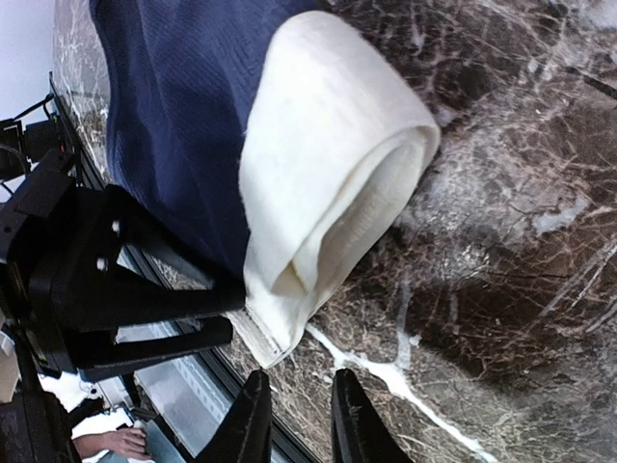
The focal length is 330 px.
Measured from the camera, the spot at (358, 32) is 8.1 cm away.
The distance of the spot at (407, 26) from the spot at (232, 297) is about 11.9 cm.
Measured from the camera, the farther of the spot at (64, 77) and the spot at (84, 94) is the spot at (64, 77).
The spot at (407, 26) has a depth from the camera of 7.1 cm.
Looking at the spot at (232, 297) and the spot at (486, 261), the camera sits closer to the spot at (486, 261).
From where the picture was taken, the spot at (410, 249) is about 9.4 cm away.
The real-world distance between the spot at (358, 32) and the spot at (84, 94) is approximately 34.7 cm.
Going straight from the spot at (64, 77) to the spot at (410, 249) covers 52.6 cm.
